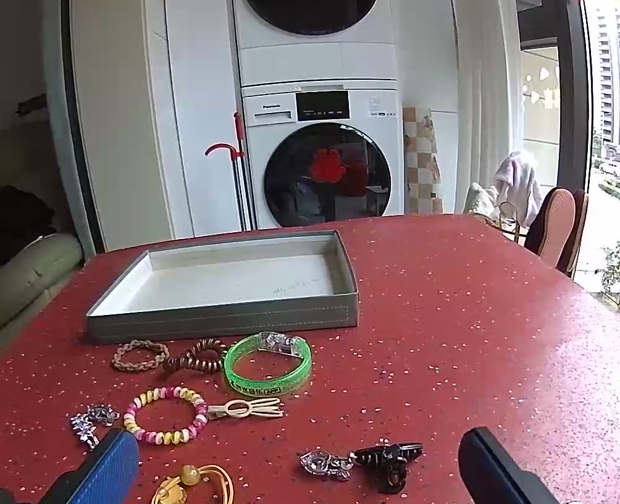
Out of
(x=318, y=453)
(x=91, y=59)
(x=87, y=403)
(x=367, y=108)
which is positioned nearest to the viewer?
(x=318, y=453)

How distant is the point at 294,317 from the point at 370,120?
122.2cm

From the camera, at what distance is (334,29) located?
4.149 ft

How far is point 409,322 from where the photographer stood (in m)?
0.370

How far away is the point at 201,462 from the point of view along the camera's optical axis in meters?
0.217

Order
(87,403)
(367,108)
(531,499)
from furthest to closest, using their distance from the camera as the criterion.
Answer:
1. (367,108)
2. (87,403)
3. (531,499)

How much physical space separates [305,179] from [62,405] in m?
1.285

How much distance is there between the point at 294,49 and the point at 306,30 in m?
0.091

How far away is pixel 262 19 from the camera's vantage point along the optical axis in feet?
4.061

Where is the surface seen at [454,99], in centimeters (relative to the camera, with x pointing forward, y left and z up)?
(156.4, -65.5, 72.6)

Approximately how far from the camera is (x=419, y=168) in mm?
1546

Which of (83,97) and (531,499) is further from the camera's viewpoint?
(83,97)

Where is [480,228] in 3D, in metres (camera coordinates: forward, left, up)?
(0.652, -0.311, 0.053)

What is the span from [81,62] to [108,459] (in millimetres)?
1315

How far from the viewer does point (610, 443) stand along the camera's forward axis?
0.188 m

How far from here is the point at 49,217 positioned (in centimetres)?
128.3

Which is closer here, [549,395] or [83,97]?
[549,395]

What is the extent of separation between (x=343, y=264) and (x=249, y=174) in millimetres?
1053

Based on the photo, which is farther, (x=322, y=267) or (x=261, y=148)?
(x=261, y=148)

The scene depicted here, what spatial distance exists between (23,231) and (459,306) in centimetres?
144.9

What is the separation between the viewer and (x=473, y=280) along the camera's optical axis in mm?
451

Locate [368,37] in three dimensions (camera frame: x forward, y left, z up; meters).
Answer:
(1.289, -0.227, 0.839)

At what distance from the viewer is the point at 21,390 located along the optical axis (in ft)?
0.967
